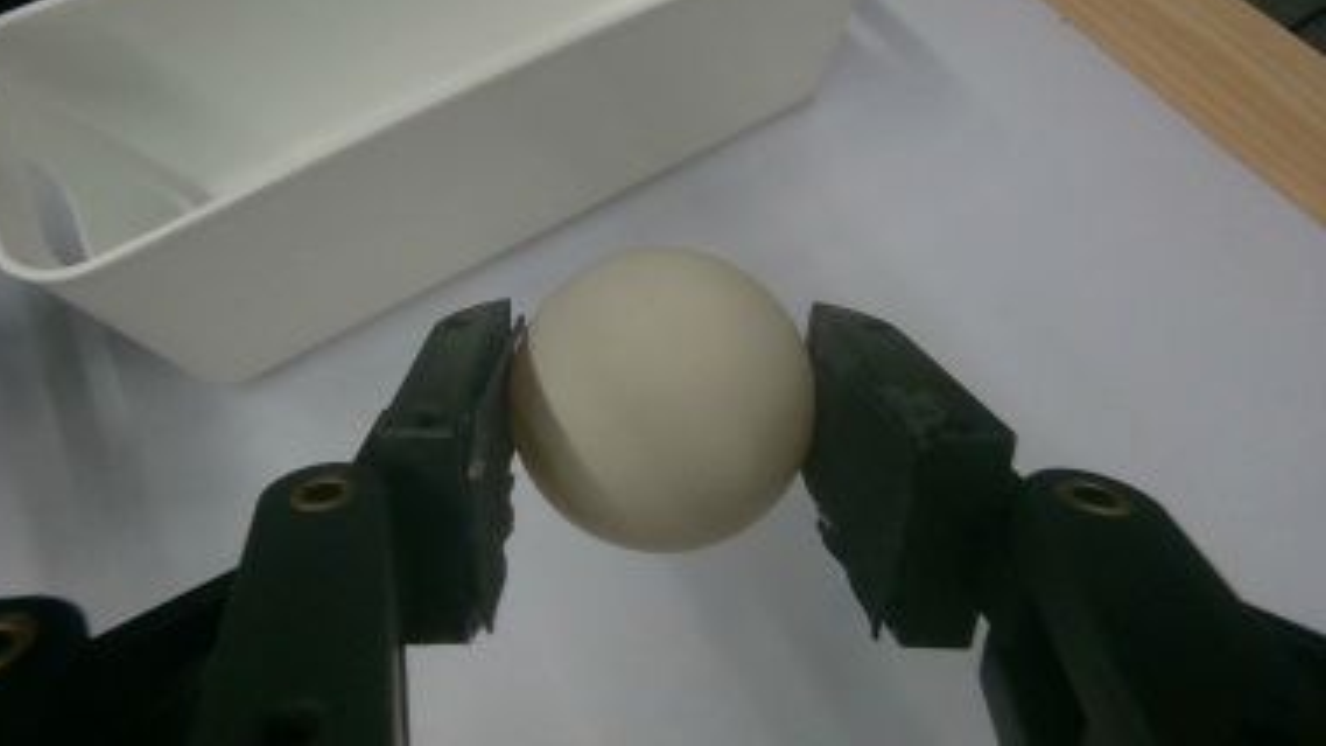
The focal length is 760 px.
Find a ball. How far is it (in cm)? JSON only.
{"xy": [666, 397], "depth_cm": 8.9}
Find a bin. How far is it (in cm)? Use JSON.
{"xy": [421, 152], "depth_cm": 20.9}
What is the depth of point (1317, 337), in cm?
25.9
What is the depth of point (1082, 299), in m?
0.269
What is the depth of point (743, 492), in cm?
8.8
